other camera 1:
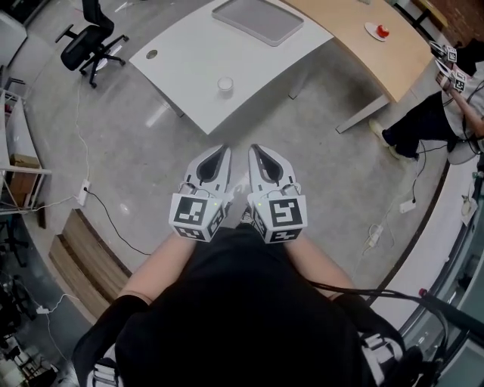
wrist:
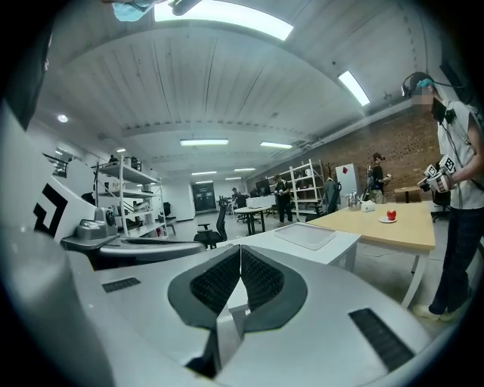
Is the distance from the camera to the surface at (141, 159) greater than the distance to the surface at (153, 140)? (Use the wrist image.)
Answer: Yes
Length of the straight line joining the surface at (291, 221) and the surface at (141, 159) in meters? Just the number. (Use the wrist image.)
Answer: 5.26
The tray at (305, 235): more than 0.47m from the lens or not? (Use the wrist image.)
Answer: Yes
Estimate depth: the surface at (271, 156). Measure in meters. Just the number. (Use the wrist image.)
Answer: 4.89
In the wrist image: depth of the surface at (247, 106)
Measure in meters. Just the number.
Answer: 2.02
